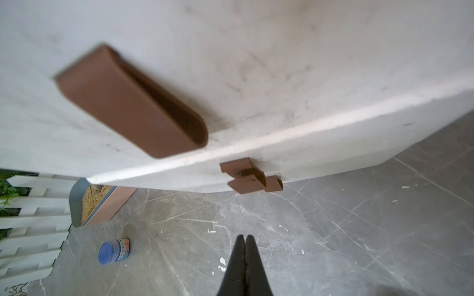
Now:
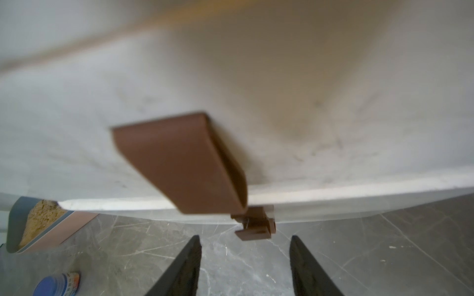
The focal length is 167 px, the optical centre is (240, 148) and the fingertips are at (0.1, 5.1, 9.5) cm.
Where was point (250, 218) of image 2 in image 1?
[241, 172]
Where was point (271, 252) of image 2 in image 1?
[282, 206]
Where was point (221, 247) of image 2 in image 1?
[237, 206]
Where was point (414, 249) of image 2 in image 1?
[430, 186]
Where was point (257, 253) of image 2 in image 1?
[269, 208]
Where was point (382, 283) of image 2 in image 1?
[394, 222]
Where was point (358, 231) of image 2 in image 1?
[368, 176]
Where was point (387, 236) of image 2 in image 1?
[400, 177]
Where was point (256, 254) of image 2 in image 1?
[268, 209]
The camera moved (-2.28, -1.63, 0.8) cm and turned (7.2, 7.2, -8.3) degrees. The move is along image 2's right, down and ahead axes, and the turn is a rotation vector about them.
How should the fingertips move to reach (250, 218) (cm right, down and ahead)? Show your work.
Match in image 1: (241, 172)
Lens distortion: small
Without the rotation = (241, 172) rotated by (-7.2, -7.2, 8.3) degrees = (215, 193)
Disparity in x = 215 - 250 = -35 px
Pixels from centre = 215 - 240 = -25 px
Depth = (focal length * move right - pixels from centre * move ahead) / disparity = (167 * (-2.28) - (-25) * 0.8) / (-35) = (-380.76 - (-20)) / (-35) = -360.76 / (-35) = 10.3 cm
Right of the camera ~ 0.6 cm
Down from the camera ~ 4.1 cm
From the fingertips = (right, down, depth) - fingertips = (0.6, 4.1, 10.3) - (0.1, 5.1, 9.5) = (0.5, -1.0, 0.8) cm
Would the fingertips close on that exact spot? maybe
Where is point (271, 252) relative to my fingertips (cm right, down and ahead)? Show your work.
Match in image 1: (282, 206)
Lens distortion: small
Without the rotation = (282, 206) rotated by (-7.2, -7.2, 8.3) degrees = (251, 233)
Disparity in x = 251 - 271 = -20 px
Pixels from centre = 251 - 240 = 11 px
Depth = (focal length * move right - pixels from centre * move ahead) / disparity = (167 * (-2.28) - 11 * 0.8) / (-20) = (-380.76 - 8.8) / (-20) = -389.56 / (-20) = 19.5 cm
Right of the camera ~ 3.5 cm
Down from the camera ~ 11.4 cm
From the fingertips = (right, down, depth) - fingertips = (3.5, 11.4, 19.5) - (0.1, 5.1, 9.5) = (3.4, 6.3, 10.0) cm
Would the fingertips close on that exact spot? no
